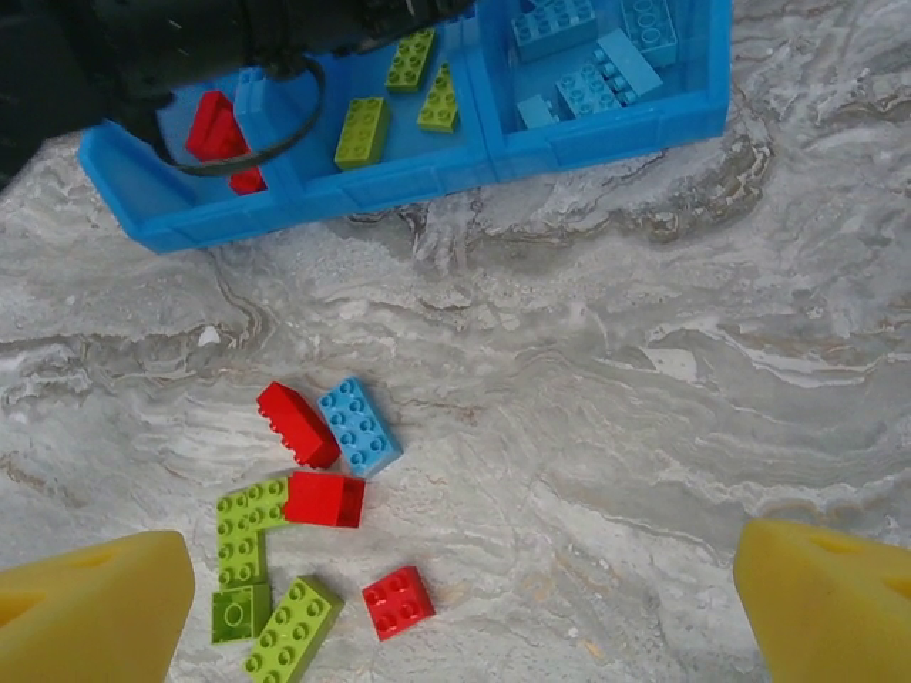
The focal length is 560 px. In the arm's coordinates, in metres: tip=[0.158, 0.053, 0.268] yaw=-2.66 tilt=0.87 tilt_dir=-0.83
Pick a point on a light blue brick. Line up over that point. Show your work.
Light blue brick: pixel (362, 433)
Where the gripper would land: (596, 561)
Error right in the picture ≈ -0.143 m
Error up in the picture ≈ 0.084 m
Picture right, in the arm's axes = (cos(yaw), sin(yaw)) = (cos(-2.66), sin(-2.66)) = (-0.886, -0.463)
Picture up, in the arm's axes = (-sin(yaw), cos(yaw)) = (0.463, -0.886)
Move = error right * picture right + error up * picture up = -0.143 * (-0.886, -0.463) + 0.084 * (0.463, -0.886) = (0.166, -0.008) m
Goal = tip + move = (0.158, 0.053) + (0.166, -0.008) = (0.324, 0.045) m
Length of the move = sqrt(0.166^2 + (-0.008)^2) = 0.166 m
Lined up before moving (within 0.02 m)? 0.166 >= 0.02, so no
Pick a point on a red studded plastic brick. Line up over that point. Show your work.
Red studded plastic brick: pixel (396, 601)
Where the gripper would land: (596, 561)
Error right in the picture ≈ -0.118 m
Error up in the picture ≈ -0.020 m
Picture right, in the arm's axes = (cos(yaw), sin(yaw)) = (cos(-2.66), sin(-2.66)) = (-0.886, -0.463)
Picture up, in the arm's axes = (-sin(yaw), cos(yaw)) = (0.463, -0.886)
Move = error right * picture right + error up * picture up = -0.118 * (-0.886, -0.463) + (-0.020) * (0.463, -0.886) = (0.095, 0.072) m
Goal = tip + move = (0.158, 0.053) + (0.095, 0.072) = (0.253, 0.125) m
Length of the move = sqrt(0.095^2 + 0.072^2) = 0.119 m
Lined up before moving (within 0.02 m)? 0.119 >= 0.02, so no
